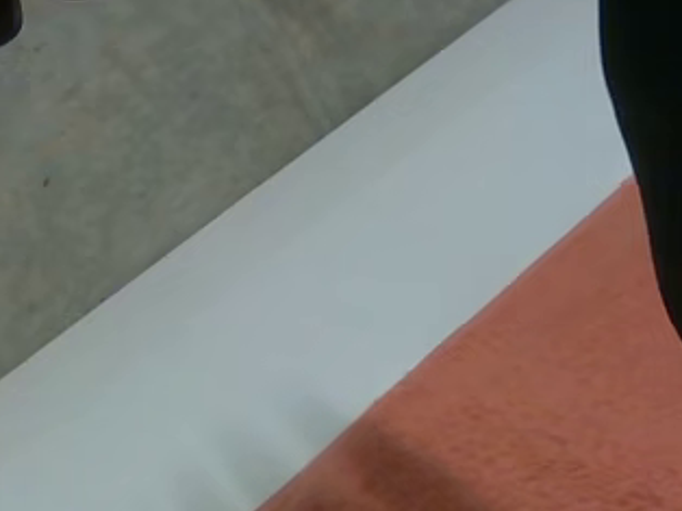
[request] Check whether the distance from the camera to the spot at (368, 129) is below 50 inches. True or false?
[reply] true
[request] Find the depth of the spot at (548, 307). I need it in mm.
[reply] 308 millimetres
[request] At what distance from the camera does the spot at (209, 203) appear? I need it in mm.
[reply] 674 millimetres
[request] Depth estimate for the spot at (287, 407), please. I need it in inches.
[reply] 13.6 inches
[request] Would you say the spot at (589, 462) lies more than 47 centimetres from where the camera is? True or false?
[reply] false
